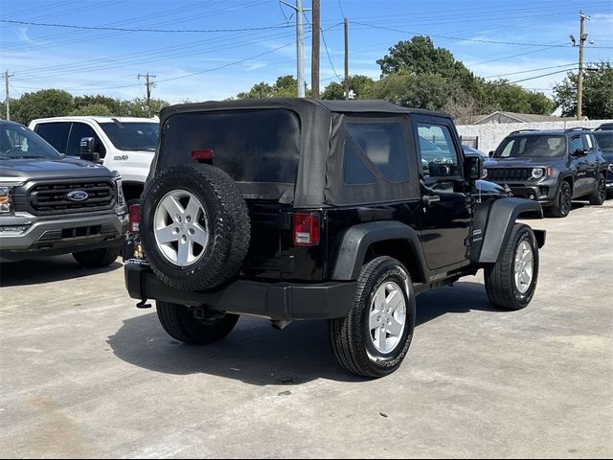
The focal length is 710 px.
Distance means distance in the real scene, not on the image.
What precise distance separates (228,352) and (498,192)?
10.8 feet

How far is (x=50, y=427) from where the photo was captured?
4.31 meters

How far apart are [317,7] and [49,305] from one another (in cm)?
1981

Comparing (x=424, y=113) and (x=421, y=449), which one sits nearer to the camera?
(x=421, y=449)

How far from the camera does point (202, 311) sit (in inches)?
208

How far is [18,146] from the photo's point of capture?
31.7 feet

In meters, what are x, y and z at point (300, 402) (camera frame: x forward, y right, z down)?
(4.63, -0.04, 1.13)

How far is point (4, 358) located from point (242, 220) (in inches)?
102

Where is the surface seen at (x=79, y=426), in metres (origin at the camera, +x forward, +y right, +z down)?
(4.31, -1.38, 1.19)

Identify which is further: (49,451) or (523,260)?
(523,260)

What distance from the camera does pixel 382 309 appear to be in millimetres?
5086

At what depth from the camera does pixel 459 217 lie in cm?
629

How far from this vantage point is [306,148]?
4777 millimetres

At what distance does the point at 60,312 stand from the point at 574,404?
510cm

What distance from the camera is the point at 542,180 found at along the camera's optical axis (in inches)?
585

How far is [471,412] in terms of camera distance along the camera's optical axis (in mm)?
4406

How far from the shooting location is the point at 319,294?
4566 mm

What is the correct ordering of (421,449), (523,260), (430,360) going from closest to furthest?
(421,449)
(430,360)
(523,260)

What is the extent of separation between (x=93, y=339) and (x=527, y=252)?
4288 mm

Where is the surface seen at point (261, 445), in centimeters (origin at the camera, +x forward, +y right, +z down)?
(396, -25, 120)

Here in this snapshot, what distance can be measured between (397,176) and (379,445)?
7.35ft

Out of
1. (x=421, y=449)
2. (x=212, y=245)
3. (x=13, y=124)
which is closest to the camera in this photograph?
(x=421, y=449)

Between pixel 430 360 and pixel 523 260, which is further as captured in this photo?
pixel 523 260
